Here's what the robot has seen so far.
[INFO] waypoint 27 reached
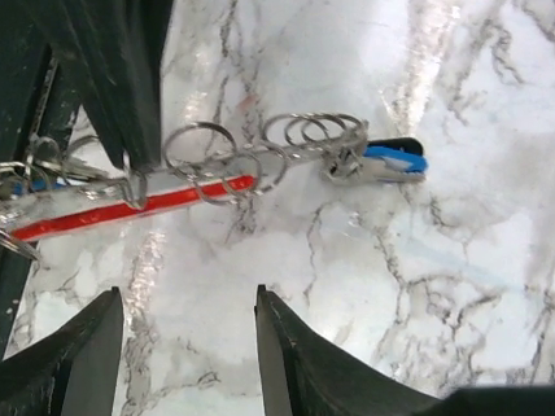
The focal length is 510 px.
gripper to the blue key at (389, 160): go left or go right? right
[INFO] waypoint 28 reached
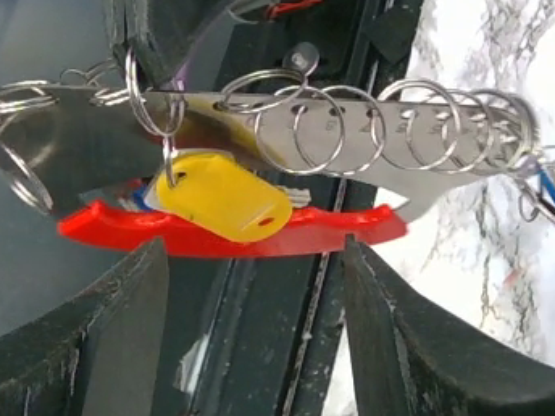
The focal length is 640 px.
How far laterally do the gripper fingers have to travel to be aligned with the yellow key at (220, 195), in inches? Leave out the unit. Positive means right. -0.3
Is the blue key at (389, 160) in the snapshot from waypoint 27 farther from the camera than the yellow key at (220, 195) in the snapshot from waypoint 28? yes
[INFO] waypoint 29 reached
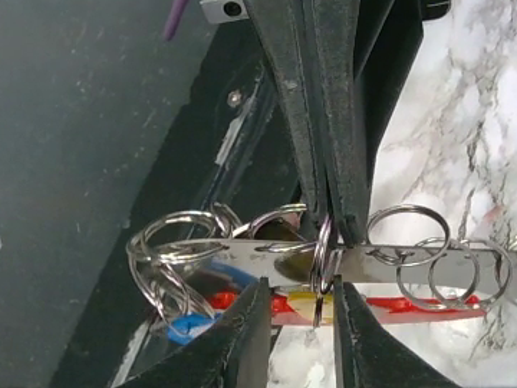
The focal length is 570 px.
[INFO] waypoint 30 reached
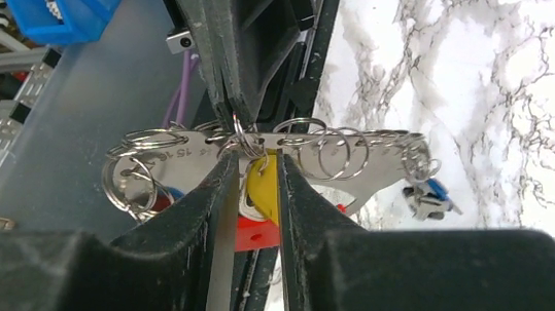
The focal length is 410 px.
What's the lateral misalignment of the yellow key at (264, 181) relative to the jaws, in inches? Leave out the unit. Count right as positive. 0.1
